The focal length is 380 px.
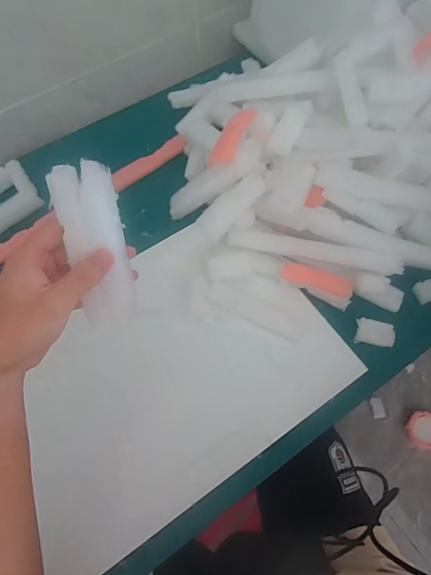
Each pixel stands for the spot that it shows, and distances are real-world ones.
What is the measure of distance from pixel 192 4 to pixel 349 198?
0.463 metres

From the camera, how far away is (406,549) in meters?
0.947

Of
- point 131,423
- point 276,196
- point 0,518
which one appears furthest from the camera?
point 131,423

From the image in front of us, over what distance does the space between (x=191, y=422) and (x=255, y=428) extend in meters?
0.088

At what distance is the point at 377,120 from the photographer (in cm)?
46.0

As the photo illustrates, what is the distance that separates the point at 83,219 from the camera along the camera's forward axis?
298 millimetres

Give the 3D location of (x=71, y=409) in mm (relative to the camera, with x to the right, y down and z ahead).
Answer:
(-181, 156, 489)

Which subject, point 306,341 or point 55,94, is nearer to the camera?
point 306,341

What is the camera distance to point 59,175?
0.286 m

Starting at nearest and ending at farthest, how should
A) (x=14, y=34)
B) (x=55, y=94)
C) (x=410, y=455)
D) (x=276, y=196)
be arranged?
(x=276, y=196) < (x=14, y=34) < (x=55, y=94) < (x=410, y=455)

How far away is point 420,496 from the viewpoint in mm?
992

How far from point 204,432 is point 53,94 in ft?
1.914

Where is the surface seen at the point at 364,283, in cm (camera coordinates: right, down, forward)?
(18.5, -0.5, 45.5)

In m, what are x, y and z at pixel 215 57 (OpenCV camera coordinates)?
(0.004, -0.437, 0.745)

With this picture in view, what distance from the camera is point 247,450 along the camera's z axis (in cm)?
51.3

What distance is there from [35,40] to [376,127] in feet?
1.643

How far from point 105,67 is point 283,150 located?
373mm

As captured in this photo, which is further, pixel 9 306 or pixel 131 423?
pixel 131 423

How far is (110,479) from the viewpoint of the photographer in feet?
1.645

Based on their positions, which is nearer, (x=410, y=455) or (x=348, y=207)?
(x=348, y=207)

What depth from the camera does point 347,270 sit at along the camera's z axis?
1.508 ft

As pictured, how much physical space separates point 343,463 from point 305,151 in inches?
16.99

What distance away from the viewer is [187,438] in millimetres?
520
